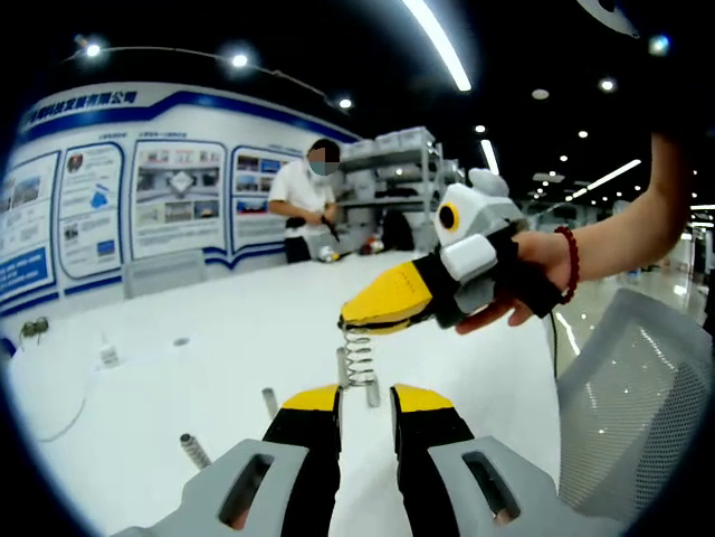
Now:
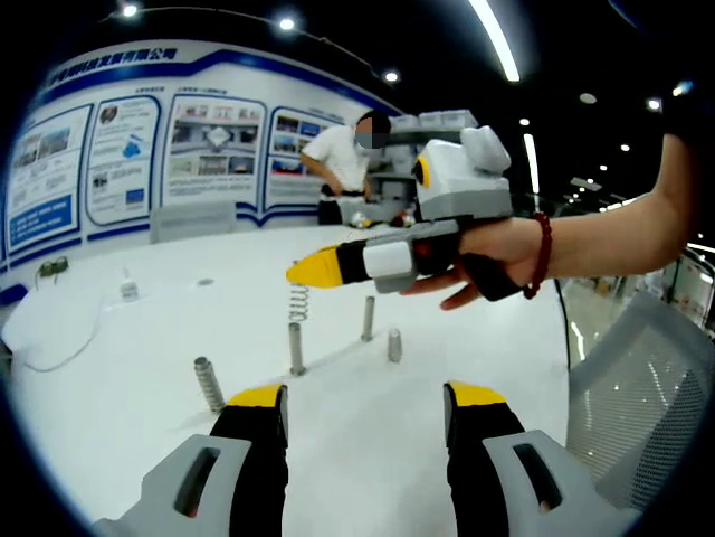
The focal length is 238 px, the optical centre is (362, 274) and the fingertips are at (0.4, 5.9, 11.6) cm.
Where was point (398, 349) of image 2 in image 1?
[375, 395]
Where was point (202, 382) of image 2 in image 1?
[191, 455]
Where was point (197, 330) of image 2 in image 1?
[178, 399]
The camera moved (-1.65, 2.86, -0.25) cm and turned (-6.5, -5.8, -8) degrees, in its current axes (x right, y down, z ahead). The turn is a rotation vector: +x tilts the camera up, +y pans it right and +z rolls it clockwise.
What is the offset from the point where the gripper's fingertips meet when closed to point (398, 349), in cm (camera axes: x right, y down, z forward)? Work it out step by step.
Match in image 1: (375, 395)
Lens distortion: too large to triangulate
Estimated depth ≈ 26.8 cm
Right of the camera ≈ 4.2 cm
Down from the camera ≈ 8.9 cm
From the fingertips = (right, down, depth) − fingertips = (4.2, 8.9, 26.8) − (0.4, 5.9, 11.6) = (3.8, 3.0, 15.2) cm
Would closing now pinch that exact spot? no
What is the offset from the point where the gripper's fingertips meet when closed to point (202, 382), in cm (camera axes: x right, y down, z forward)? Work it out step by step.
Match in image 1: (191, 455)
Lens distortion: too large to triangulate
Estimated depth ≈ 13.8 cm
Right of the camera ≈ -12.2 cm
Down from the camera ≈ 8.2 cm
From the fingertips = (right, down, depth) − fingertips = (-12.2, 8.2, 13.8) − (0.4, 5.9, 11.6) = (-12.6, 2.3, 2.2) cm
Would closing now pinch that exact spot? no
